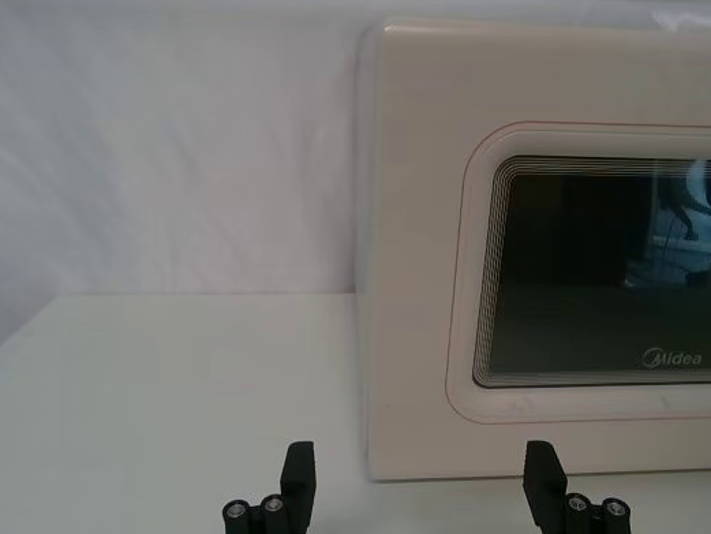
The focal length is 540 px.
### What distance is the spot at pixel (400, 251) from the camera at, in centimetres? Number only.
25

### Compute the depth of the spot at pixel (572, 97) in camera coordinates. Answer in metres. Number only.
0.22

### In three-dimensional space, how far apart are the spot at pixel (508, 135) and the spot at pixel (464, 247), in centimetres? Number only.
5

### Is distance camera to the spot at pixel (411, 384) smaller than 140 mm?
No.

